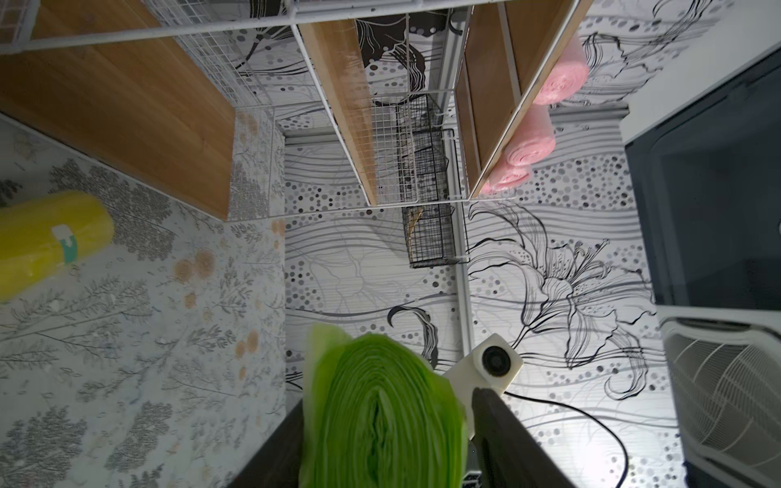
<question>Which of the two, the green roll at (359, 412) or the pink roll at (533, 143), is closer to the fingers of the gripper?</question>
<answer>The green roll</answer>
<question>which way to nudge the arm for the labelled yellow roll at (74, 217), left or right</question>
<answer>Left</answer>
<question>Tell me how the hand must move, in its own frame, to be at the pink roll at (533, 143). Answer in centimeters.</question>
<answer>14.4 cm to the right / 4.7 cm up / 23.9 cm forward</answer>
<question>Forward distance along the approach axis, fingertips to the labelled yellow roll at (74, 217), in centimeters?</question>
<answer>13.1 cm</answer>
